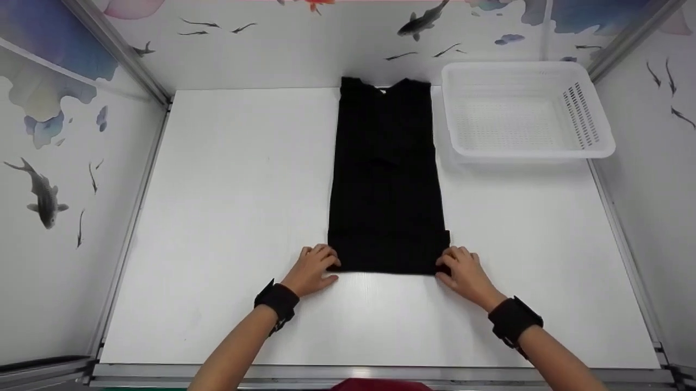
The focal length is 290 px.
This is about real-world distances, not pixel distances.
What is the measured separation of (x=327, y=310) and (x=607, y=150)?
0.681 meters

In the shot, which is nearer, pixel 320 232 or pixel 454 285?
pixel 454 285

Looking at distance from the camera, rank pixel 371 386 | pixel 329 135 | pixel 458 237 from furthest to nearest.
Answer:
pixel 329 135 → pixel 458 237 → pixel 371 386

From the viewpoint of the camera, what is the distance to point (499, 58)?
2.423 feet

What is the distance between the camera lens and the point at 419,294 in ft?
2.003

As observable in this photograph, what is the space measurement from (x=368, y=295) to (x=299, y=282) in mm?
156

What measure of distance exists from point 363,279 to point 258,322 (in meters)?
0.242

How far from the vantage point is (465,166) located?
0.729 m

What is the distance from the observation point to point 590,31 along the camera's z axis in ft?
2.229

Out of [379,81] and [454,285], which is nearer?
[454,285]

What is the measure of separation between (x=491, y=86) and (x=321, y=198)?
0.533 m

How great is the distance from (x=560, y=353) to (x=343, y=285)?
37.4 centimetres

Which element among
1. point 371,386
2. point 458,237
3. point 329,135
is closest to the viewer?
point 371,386

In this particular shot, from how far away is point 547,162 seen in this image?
72.6 centimetres

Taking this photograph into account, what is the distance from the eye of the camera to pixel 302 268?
1.874 ft

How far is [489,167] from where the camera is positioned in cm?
72.7

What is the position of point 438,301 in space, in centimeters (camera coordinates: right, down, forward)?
(20.0, 22.4, 60.5)

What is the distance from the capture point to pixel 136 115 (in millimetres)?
779

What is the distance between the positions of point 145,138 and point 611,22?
47.39 inches

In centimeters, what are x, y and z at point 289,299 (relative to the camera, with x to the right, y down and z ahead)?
(-9.7, 18.9, 52.2)

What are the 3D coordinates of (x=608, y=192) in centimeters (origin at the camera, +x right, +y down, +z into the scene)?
(68.0, -0.7, 74.1)

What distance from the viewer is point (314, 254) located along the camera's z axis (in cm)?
59.2

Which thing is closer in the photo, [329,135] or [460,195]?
[460,195]
